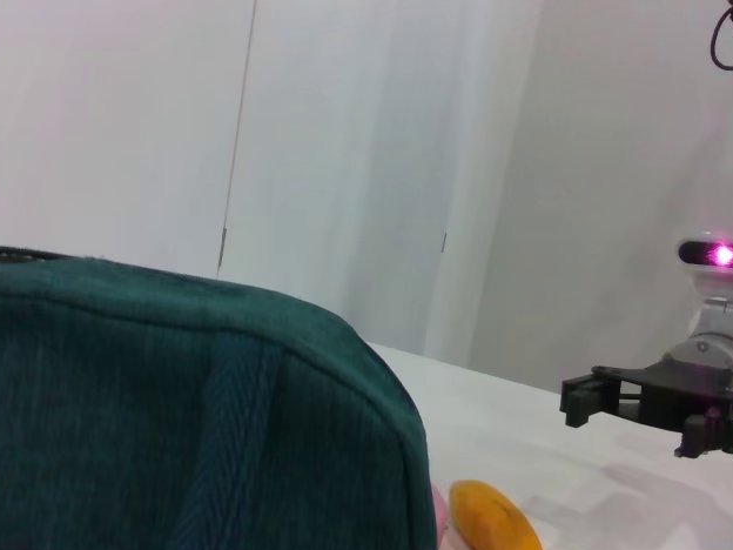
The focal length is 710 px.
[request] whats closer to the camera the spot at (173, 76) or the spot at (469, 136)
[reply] the spot at (173, 76)
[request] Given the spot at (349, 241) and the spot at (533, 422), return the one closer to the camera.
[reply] the spot at (533, 422)
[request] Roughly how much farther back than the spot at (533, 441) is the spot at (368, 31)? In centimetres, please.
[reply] 30.4 centimeters
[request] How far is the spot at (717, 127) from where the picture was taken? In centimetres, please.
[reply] 143.5 centimeters
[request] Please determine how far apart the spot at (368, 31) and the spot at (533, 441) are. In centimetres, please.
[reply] 57.4 centimeters
